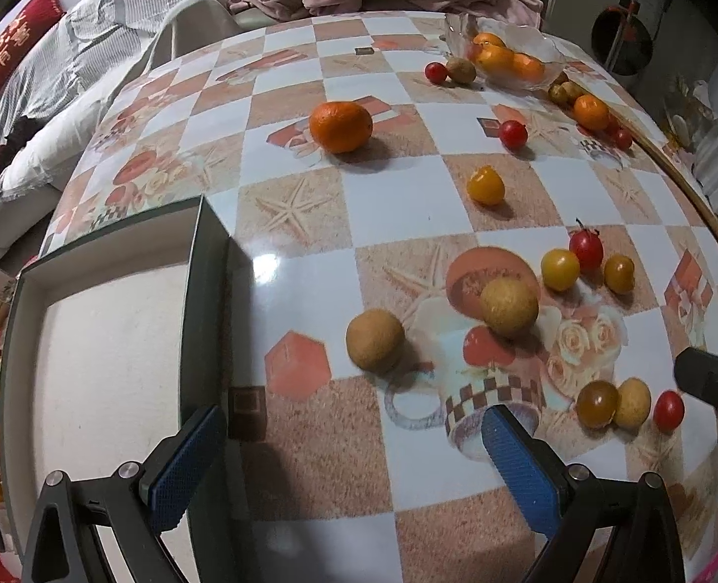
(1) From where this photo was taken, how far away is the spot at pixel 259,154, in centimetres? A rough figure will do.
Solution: 19 cm
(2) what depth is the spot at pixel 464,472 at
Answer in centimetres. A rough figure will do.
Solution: 11 cm
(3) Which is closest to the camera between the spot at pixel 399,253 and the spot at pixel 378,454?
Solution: the spot at pixel 378,454
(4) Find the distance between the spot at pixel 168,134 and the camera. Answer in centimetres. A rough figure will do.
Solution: 22 cm
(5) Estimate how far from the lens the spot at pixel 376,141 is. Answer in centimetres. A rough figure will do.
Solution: 19 cm
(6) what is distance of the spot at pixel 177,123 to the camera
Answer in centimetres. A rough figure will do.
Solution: 23 cm
